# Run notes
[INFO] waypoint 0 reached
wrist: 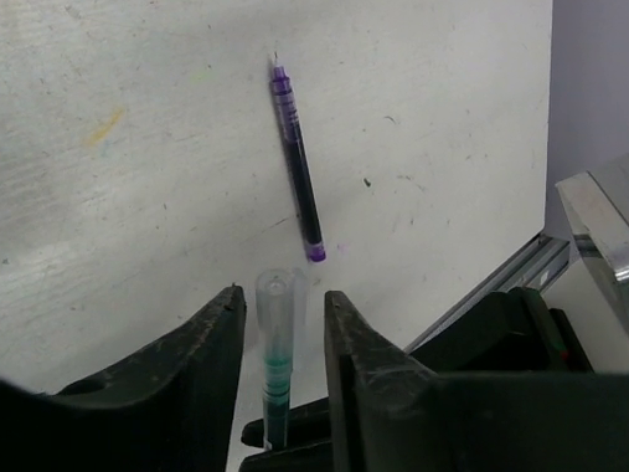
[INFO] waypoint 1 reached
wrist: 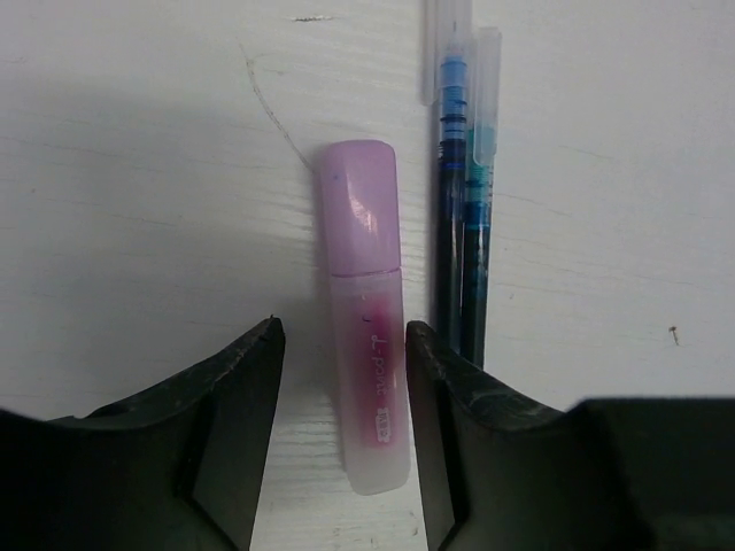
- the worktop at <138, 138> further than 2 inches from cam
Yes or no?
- Yes
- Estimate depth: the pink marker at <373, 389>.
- Approximately 5.9 inches
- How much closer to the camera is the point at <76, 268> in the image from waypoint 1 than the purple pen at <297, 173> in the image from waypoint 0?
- 5.6 inches
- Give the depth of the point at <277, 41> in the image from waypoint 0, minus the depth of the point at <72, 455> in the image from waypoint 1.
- 8.2 inches
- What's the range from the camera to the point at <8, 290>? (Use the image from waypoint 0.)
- Approximately 7.5 inches
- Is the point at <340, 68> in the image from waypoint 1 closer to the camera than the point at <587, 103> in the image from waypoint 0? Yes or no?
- Yes
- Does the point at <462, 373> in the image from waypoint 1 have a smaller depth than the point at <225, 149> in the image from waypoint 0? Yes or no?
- Yes
